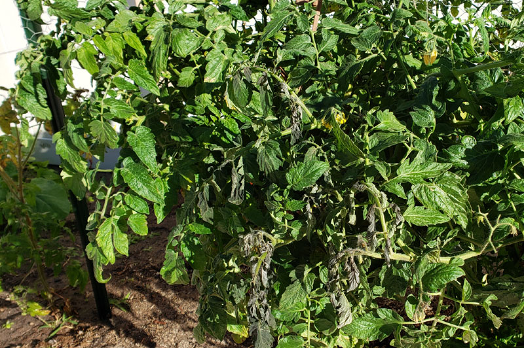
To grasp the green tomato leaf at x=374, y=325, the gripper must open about five centimetres.
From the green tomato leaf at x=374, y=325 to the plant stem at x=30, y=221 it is one hundred seventeen centimetres.
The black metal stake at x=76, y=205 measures four centimetres across.
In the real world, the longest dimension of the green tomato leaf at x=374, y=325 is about eleven centimetres.
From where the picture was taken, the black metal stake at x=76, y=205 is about one hundred eighty-eight centimetres away.
